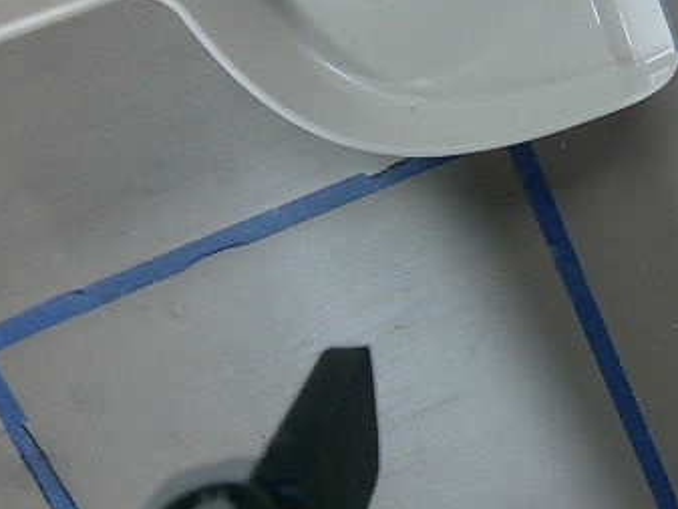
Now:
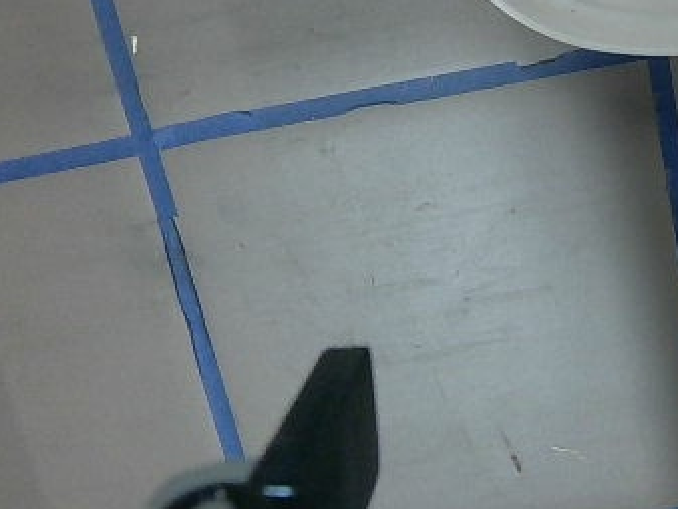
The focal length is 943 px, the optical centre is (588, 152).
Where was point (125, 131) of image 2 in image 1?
out of view
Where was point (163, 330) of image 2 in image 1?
out of view
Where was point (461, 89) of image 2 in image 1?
[311, 214]
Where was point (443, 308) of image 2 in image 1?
hidden
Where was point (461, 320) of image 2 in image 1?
hidden
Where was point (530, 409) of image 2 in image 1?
out of view
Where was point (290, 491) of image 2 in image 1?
on the gripper
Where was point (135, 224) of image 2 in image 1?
out of view
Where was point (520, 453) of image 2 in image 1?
out of view
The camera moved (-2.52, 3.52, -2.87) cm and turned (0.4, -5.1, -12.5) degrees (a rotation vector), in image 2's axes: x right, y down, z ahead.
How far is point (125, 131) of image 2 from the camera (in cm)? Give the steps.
Same point in image 1: out of view, so can't triangulate
Estimated depth ≈ 42.8 cm
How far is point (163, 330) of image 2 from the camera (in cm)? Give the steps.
Same point in image 1: out of view, so can't triangulate
Estimated depth ≈ 44.8 cm
